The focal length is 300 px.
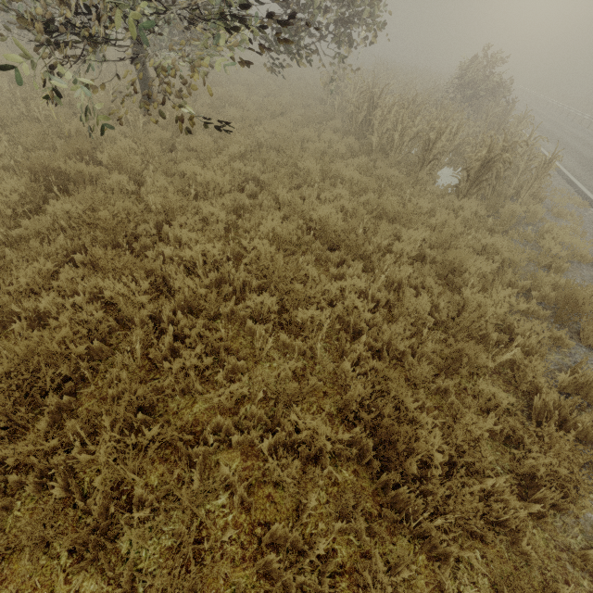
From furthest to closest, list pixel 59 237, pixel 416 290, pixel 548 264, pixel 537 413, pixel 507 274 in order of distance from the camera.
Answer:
pixel 548 264
pixel 507 274
pixel 416 290
pixel 59 237
pixel 537 413

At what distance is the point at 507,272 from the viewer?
5547 mm

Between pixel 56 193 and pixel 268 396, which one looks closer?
pixel 268 396

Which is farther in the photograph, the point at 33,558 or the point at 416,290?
the point at 416,290

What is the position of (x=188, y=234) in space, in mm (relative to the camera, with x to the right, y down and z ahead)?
(-1724, -984, 4734)

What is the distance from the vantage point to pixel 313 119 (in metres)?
12.1

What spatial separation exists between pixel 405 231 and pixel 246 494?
5323 mm

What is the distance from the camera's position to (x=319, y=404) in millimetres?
3465

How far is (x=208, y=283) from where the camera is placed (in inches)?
163

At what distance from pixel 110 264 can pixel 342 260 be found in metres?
3.66

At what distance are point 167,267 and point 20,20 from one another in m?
4.23

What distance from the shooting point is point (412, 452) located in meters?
2.71

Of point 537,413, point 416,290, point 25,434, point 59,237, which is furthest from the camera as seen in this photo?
point 416,290

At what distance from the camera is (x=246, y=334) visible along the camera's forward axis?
4.05 m

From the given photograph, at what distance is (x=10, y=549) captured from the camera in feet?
7.30

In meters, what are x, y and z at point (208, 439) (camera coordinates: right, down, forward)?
(-0.83, 1.36, 2.81)

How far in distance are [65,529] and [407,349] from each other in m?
3.88

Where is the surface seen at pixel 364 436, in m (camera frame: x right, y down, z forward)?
(0.67, 1.37, 2.90)

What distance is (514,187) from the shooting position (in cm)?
948

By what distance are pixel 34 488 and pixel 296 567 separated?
86.5 inches

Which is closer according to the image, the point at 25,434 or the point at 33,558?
the point at 33,558

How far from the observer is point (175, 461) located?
9.22 ft
